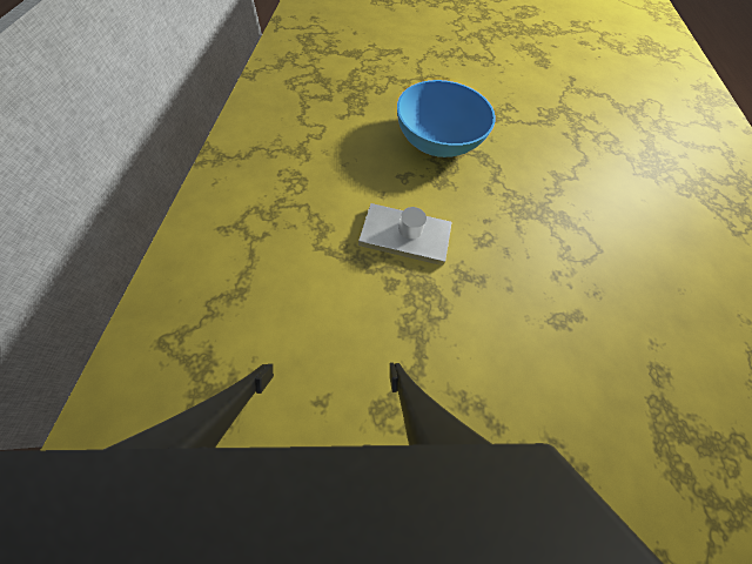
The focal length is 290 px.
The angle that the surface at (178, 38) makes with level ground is 90°.
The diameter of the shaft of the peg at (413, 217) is 1.2in.
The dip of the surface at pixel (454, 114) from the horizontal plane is 41°.
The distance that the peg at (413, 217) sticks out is 0.9in.
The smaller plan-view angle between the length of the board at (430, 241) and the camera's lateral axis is 14°.
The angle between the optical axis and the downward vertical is 26°.
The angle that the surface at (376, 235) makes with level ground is 0°.
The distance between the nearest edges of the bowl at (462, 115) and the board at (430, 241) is 3.8in.
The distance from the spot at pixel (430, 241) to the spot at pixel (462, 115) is 9.6in.
